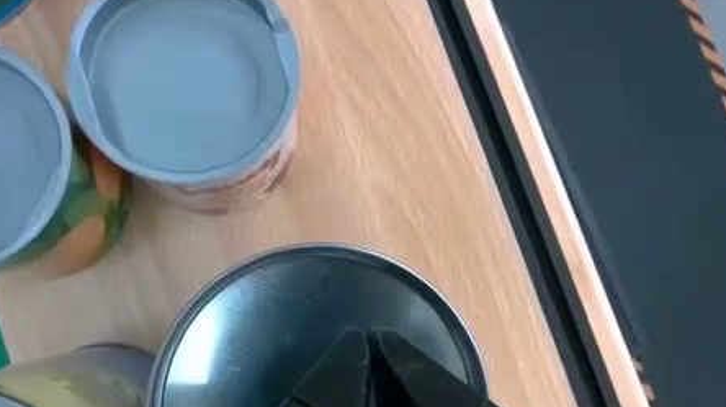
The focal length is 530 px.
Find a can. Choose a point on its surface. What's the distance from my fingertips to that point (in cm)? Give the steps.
Where the fingertips would meet: pixel (383, 364), depth ≈ 10.9 cm
Can: pixel (185, 54), depth ≈ 15.5 cm
Forward = object depth - fingertip depth = 15.5 - 10.9 = 4.6 cm
Right of the fingertips ≈ -5.3 cm
Down from the fingertips ≈ -8.3 cm
Distance = sqrt(forward^2 + right^2 + down^2) = sqrt(4.6^2 + (-5.3)^2 + (-8.3)^2) = 10.9 cm
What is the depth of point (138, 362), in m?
0.179
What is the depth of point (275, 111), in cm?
15.1
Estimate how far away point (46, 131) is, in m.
0.149
